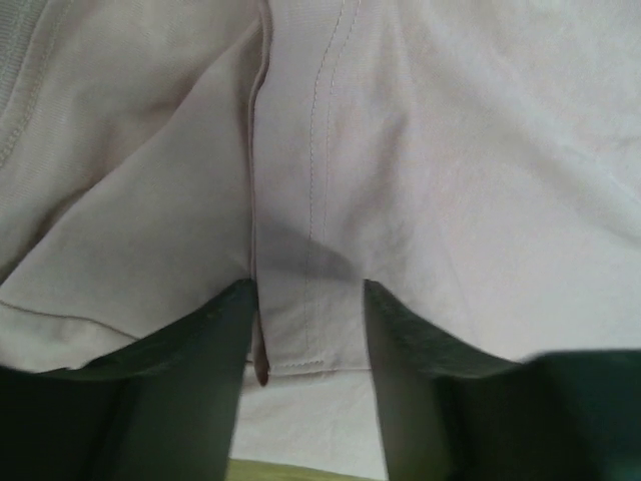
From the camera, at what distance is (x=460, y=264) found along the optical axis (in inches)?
7.29

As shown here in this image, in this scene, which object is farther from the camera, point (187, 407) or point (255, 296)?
point (255, 296)

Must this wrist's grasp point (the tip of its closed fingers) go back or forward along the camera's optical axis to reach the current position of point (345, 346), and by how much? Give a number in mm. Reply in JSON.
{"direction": "forward", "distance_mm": 36}

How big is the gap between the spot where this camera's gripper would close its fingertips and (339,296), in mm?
26

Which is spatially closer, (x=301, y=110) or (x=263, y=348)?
(x=301, y=110)

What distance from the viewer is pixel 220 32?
0.115 metres

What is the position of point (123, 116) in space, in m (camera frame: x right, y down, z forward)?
(-0.060, -0.039, 0.117)

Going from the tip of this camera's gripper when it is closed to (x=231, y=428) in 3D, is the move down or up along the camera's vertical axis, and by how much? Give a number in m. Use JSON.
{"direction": "down", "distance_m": 0.039}

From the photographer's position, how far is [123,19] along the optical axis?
0.107m

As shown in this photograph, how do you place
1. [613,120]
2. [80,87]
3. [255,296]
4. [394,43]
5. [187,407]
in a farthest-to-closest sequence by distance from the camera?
[613,120]
[255,296]
[394,43]
[80,87]
[187,407]

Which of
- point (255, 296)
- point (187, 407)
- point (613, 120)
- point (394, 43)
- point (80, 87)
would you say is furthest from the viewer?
point (613, 120)

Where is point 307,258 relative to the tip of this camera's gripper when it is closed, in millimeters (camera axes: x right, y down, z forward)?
(0, -11, 9)

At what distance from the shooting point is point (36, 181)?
0.117 m

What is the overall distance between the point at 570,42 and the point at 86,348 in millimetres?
220

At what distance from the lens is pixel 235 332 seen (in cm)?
12.3

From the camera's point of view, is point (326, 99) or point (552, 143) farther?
point (552, 143)

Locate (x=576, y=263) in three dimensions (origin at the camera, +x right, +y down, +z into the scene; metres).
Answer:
(0.138, 0.009, 0.211)

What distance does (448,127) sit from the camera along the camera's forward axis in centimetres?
15.2

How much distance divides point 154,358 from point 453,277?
14.6 centimetres

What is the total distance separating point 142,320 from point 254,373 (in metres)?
0.055

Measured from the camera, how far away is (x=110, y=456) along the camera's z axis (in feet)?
0.188

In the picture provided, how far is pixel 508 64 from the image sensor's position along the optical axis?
0.485 feet

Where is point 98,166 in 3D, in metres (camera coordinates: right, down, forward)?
(-0.070, -0.025, 0.120)

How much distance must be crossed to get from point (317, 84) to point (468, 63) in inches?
2.29

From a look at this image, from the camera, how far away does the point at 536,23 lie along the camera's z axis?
0.144 meters

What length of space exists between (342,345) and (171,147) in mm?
114

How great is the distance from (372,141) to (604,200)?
136 mm
